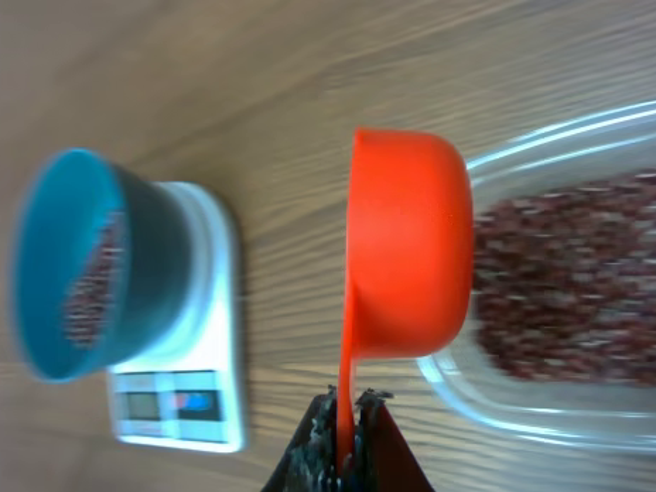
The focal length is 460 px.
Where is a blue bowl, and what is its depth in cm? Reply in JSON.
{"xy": [85, 190], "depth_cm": 37.7}
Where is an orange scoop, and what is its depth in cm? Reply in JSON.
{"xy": [409, 266], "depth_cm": 10.1}
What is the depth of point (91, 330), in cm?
36.9
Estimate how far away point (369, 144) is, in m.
0.112
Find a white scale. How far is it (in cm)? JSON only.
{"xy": [176, 393], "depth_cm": 37.2}
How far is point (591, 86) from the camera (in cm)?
24.4
